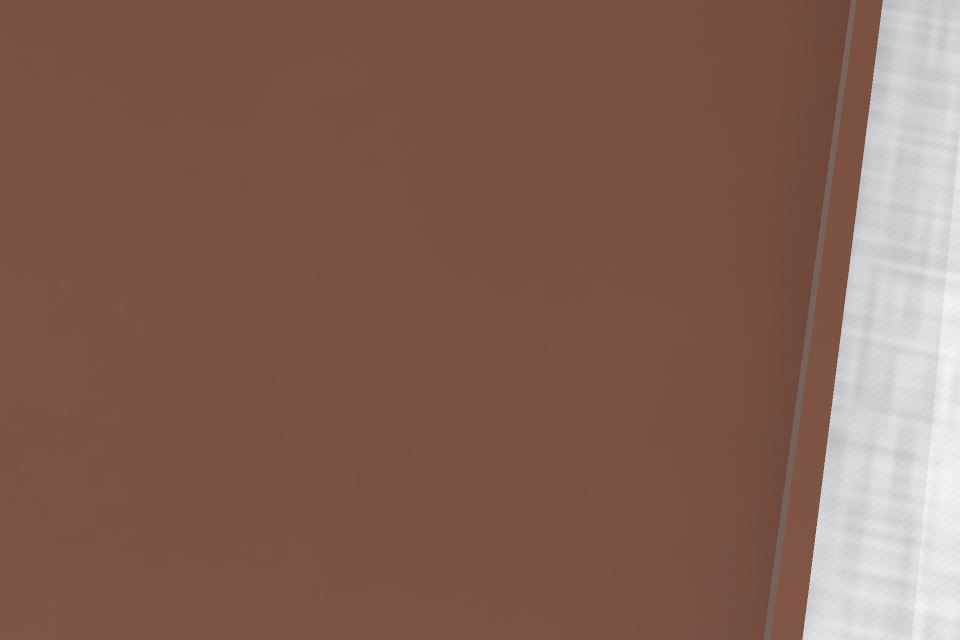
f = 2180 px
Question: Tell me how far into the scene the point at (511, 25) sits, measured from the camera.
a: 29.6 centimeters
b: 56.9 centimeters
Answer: b

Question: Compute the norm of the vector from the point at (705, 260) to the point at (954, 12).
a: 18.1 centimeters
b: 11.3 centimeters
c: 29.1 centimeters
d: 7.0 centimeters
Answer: b

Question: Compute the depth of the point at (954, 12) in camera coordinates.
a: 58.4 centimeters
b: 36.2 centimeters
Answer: a

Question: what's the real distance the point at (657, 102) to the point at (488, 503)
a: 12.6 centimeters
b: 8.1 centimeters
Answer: a

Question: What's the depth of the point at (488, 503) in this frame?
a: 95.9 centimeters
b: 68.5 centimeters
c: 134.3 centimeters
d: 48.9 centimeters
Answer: d

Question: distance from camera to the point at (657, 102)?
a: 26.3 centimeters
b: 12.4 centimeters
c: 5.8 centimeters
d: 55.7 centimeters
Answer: d

